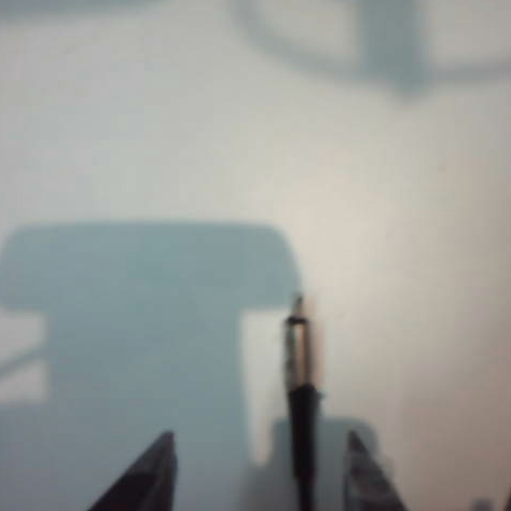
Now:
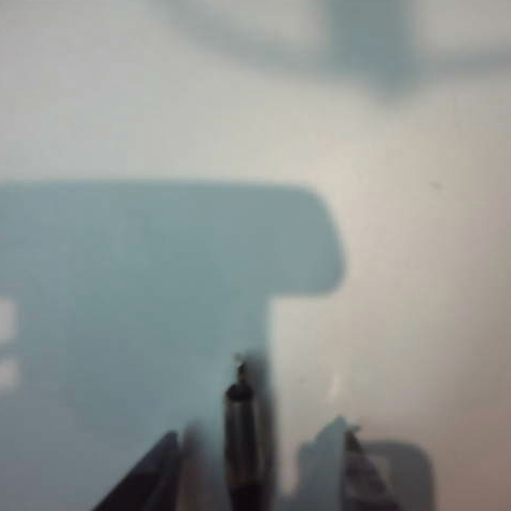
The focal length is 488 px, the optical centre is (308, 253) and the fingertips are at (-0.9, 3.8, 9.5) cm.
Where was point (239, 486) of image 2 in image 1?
[297, 388]
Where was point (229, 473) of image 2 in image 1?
[288, 379]
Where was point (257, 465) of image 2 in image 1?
[312, 372]
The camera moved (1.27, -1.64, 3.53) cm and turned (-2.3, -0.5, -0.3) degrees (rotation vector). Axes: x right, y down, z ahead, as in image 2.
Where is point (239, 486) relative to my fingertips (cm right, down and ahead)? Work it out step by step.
In image 1: (297, 388)
Lens distortion: small
Corrected for the turn = (297, 388) rotated by (2.3, 0.5, 0.3) degrees = (301, 367)
Parallax in y = 367 - 486 = -119 px
Pixels from centre = 367 - 253 = 114 px
Depth = (focal length · move down - pixels from centre · move ahead) / parallax = (488 · (-1.64) - 114 · 3.53) / (-119) = (-800.32 - 402.42) / (-119) = -1202.74 / (-119) = 10.1 cm
Right of the camera = (x - centre x) · depth / focal length = (239 - 308) · 10.1 / 488 = -1.4 cm
Down from the camera = (y - centre y) · depth / focal length = (486 - 253) · 10.1 / 488 = 4.8 cm
Offset = (right, down, depth) - fingertips = (-1.4, 4.8, 10.1) - (-0.9, 3.8, 9.5) = (-0.5, 1.0, 0.6) cm
If I closed now, would that point be between the fingertips? maybe
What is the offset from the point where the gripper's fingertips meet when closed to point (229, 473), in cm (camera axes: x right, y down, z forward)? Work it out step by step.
In image 1: (288, 379)
Lens distortion: small
Corrected for the turn = (288, 379) rotated by (2.3, 0.5, 0.3) degrees = (292, 358)
Parallax in y = 358 - 473 = -115 px
Pixels from centre = 358 - 253 = 105 px
Depth = (focal length · move down - pixels from centre · move ahead) / parallax = (488 · (-1.64) - 105 · 3.53) / (-115) = (-800.32 - 370.65) / (-115) = -1170.97 / (-115) = 10.2 cm
Right of the camera = (x - centre x) · depth / focal length = (229 - 308) · 10.2 / 488 = -1.7 cm
Down from the camera = (y - centre y) · depth / focal length = (473 - 253) · 10.2 / 488 = 4.6 cm
Offset = (right, down, depth) - fingertips = (-1.7, 4.6, 10.2) - (-0.9, 3.8, 9.5) = (-0.8, 0.8, 0.7) cm
If I closed now, would that point be between the fingertips? maybe
